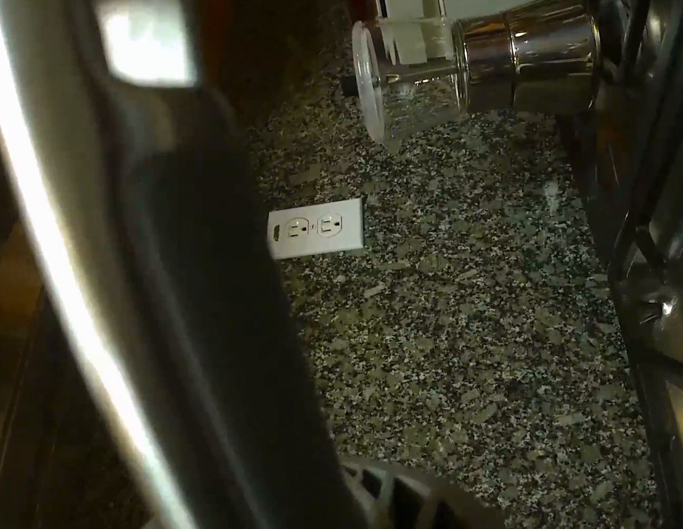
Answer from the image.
Please compare point (253, 271) and point (471, 309) and say which is nearer to the camera. Point (253, 271)
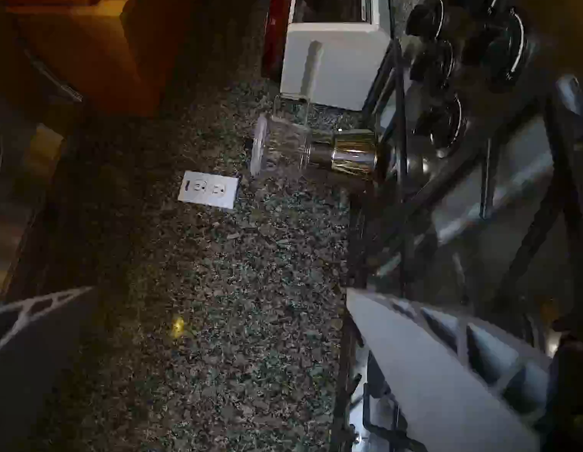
Please compare point (485, 80) and point (331, 222) and say which is nearer to the camera. Point (485, 80)
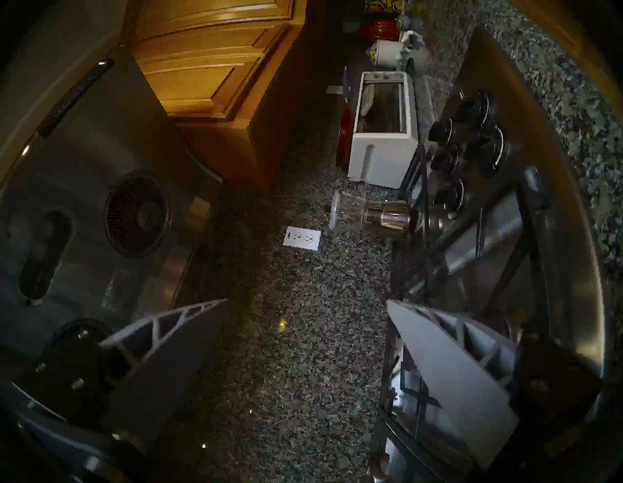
Please compare point (305, 78) and point (507, 68) and say which is nearer to the camera. Point (507, 68)
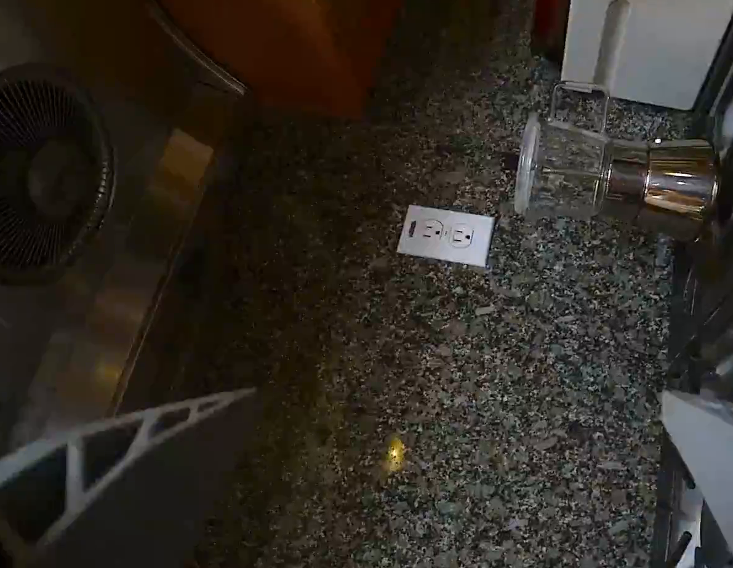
Please compare point (27, 306) and point (263, 160) and say which is nearer to the camera. Point (27, 306)
